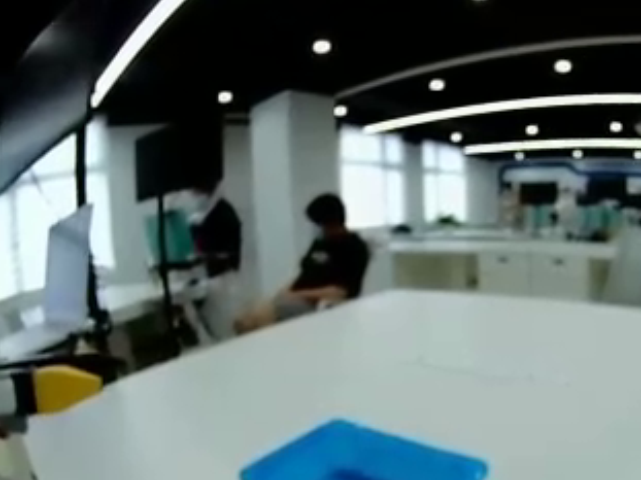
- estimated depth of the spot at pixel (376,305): 1.19 m
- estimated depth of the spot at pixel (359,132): 5.73 m
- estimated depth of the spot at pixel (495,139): 5.70 m
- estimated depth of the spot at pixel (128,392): 0.72 m
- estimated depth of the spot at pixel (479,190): 5.74 m
